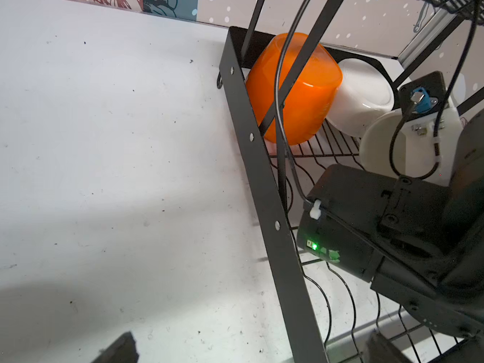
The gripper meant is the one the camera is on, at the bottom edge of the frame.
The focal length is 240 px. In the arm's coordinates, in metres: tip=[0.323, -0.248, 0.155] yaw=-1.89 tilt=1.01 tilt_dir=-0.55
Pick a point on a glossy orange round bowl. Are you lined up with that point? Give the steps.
Glossy orange round bowl: pixel (312, 95)
Going straight down, the gripper lands at: (191, 346)
Offset right in the image ~ 0.089 m
Offset up in the image ~ 0.216 m
Image right, in the arm's axes = (cos(yaw), sin(yaw)) = (cos(-1.89), sin(-1.89)) = (-0.314, -0.949)
Image up, in the arm's axes = (-sin(yaw), cos(yaw)) = (0.949, -0.314)
Move = offset right * image right + offset up * image up = 0.089 * (-0.314, -0.949) + 0.216 * (0.949, -0.314) = (0.177, -0.152) m
Target = tip + move = (0.323, -0.248) + (0.177, -0.152) = (0.500, -0.400) m
Distance to move = sqrt(0.177**2 + (-0.152)**2) = 0.233 m
Lined up (within 0.02 m)? 0.233 >= 0.02, so no
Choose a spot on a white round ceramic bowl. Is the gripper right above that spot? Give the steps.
White round ceramic bowl: pixel (364, 99)
Going straight down, the gripper lands at: (191, 346)
Offset right in the image ~ 0.193 m
Offset up in the image ~ 0.272 m
Image right, in the arm's axes = (cos(yaw), sin(yaw)) = (cos(-1.89), sin(-1.89)) = (-0.314, -0.949)
Image up, in the arm's axes = (-sin(yaw), cos(yaw)) = (0.949, -0.314)
Move = offset right * image right + offset up * image up = 0.193 * (-0.314, -0.949) + 0.272 * (0.949, -0.314) = (0.198, -0.269) m
Target = tip + move = (0.323, -0.248) + (0.198, -0.269) = (0.521, -0.517) m
Distance to move = sqrt(0.198**2 + (-0.269)**2) = 0.334 m
Lined up (within 0.02 m)? 0.334 >= 0.02, so no
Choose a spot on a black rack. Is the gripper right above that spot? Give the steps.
Black rack: pixel (237, 53)
Going straight down, the gripper lands at: (191, 346)
Offset right in the image ~ 0.014 m
Offset up in the image ~ 0.284 m
Image right, in the arm's axes = (cos(yaw), sin(yaw)) = (cos(-1.89), sin(-1.89)) = (-0.314, -0.949)
Image up, in the arm's axes = (-sin(yaw), cos(yaw)) = (0.949, -0.314)
Move = offset right * image right + offset up * image up = 0.014 * (-0.314, -0.949) + 0.284 * (0.949, -0.314) = (0.265, -0.102) m
Target = tip + move = (0.323, -0.248) + (0.265, -0.102) = (0.588, -0.350) m
Distance to move = sqrt(0.265**2 + (-0.102)**2) = 0.284 m
Lined up (within 0.02 m)? 0.284 >= 0.02, so no
